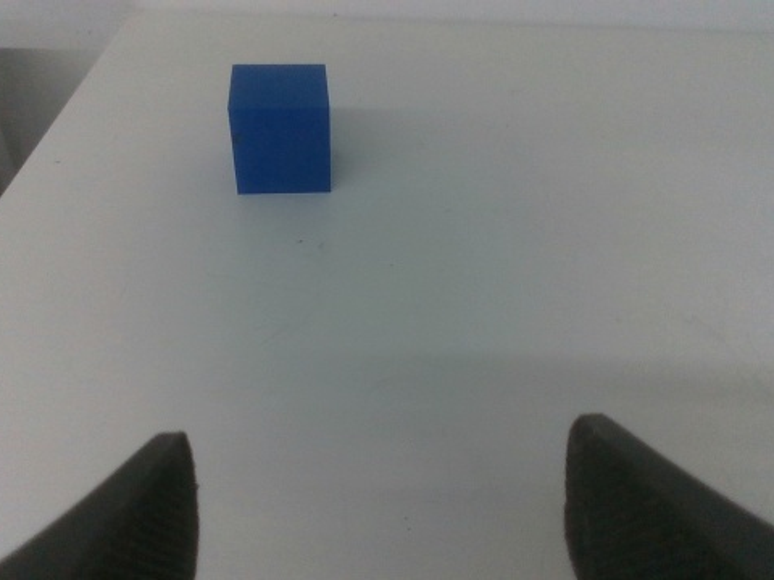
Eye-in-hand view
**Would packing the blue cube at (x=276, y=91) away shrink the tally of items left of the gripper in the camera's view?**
Yes

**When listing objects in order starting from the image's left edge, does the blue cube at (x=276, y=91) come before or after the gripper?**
Before

